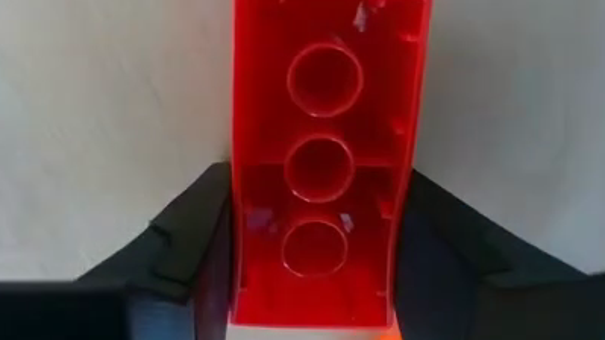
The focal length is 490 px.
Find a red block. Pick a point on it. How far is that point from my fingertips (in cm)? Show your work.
Where the fingertips would meet: pixel (308, 189), depth ≈ 11.0 cm
Red block: pixel (331, 38), depth ≈ 8.0 cm
Forward = object depth − fingertip depth = 8.0 − 11.0 = -3.0 cm
Right of the fingertips ≈ 0.1 cm
Down from the fingertips ≈ -3.0 cm
Distance = √(forward² + right² + down²) = √((-3.0)² + 0.1² + (-3.0)²) = 4.2 cm
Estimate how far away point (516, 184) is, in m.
0.112
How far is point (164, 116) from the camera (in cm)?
10.7
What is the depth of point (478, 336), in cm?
6.3
